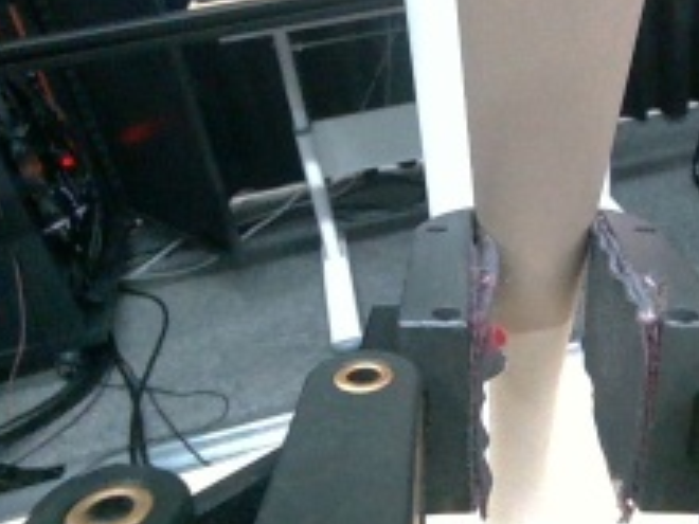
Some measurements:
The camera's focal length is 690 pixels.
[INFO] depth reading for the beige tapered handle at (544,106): 0.08 metres
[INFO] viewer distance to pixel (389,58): 1.66 metres
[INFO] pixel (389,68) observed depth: 1.68 metres
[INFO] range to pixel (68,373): 1.54 metres
